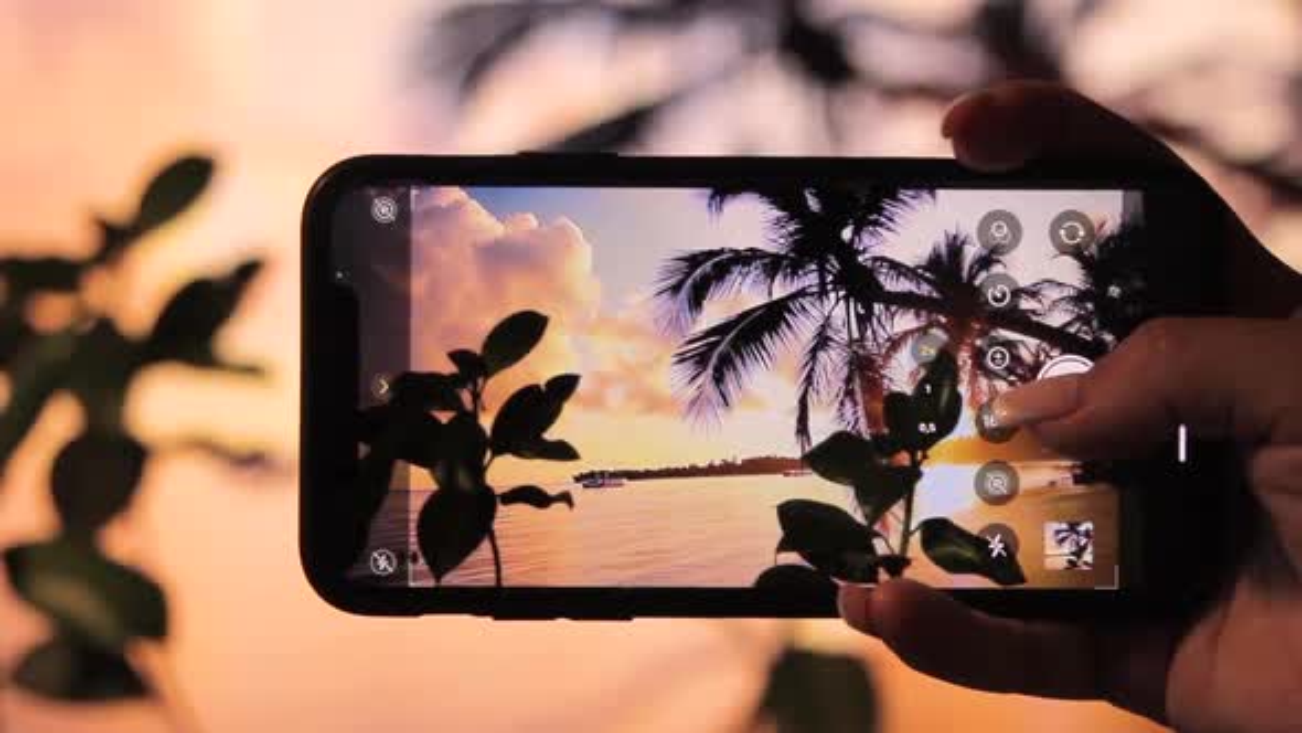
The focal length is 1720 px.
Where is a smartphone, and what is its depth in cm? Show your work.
Position in the image: (731, 387)
Edges: (307, 387), (1214, 307)
Size in pixels = √((1214 − 307)² + (387 − 307)²) = 911 px
True size ≈ 14.9 cm
Distance = focal length × true size ÷ size in pixels = 1720 × 14.9 ÷ 911 = 28.1 cm
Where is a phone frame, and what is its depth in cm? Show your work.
Position in the image: (338, 378)
Edges: (305, 378), (1219, 305)
Size in pixels = √((1219 − 305)² + (378 − 305)²) = 917 px
True size ≈ 14.8 cm
Distance = focal length × true size ÷ size in pixels = 1720 × 14.8 ÷ 917 = 27.8 cm
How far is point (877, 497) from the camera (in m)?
0.281
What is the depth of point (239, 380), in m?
0.319
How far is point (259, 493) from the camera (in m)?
0.322
